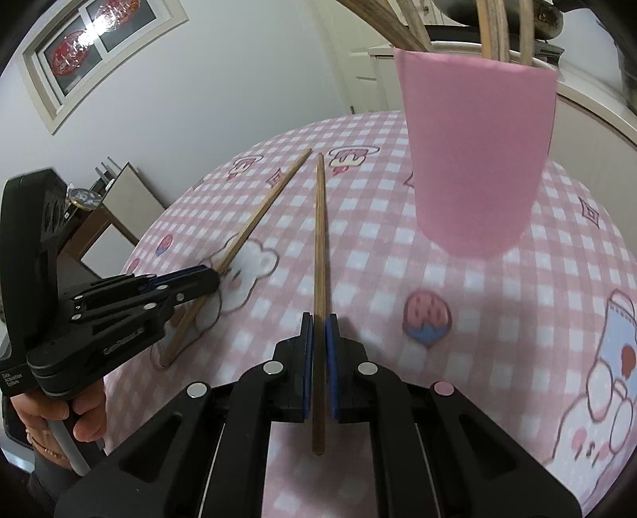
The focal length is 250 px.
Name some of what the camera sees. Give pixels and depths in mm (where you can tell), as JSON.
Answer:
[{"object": "dark side table", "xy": [92, 215]}, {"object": "pink cup", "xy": [477, 151], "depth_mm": 76}]

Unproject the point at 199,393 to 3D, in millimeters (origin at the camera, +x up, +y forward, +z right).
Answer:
(-42, 63, -37)

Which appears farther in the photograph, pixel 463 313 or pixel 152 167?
pixel 152 167

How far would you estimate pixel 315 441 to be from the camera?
93 millimetres

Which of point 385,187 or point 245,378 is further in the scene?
point 385,187

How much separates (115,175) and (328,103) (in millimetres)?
1433

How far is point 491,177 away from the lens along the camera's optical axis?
0.267 ft

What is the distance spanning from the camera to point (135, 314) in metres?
0.098

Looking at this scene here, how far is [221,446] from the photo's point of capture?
0.044m

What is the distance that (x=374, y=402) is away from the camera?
67 millimetres

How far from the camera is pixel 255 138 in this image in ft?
4.522

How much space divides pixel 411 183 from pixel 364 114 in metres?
0.175

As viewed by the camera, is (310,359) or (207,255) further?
(207,255)

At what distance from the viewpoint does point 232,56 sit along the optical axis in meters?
0.963

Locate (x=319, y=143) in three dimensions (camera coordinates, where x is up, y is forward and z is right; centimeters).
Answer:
(13.6, 26.6, 0.2)

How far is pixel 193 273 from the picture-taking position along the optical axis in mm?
155

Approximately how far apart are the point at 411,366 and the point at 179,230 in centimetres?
27.0

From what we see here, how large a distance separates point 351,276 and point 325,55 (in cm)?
163.9
